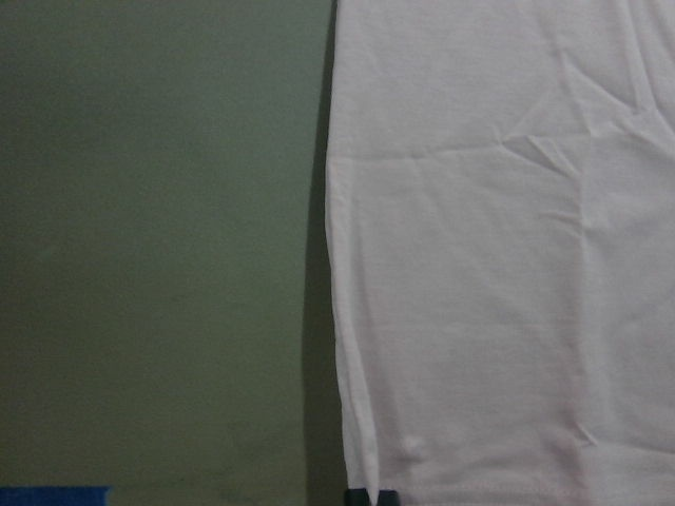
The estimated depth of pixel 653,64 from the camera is 206 millimetres.
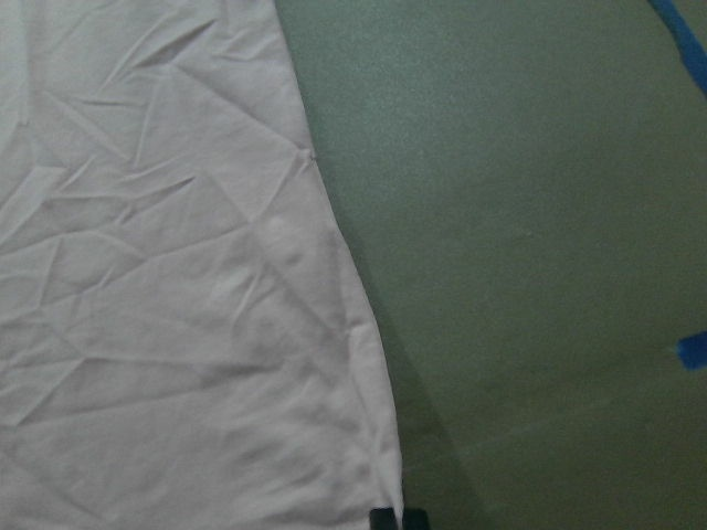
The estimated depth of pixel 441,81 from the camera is 203 millimetres.
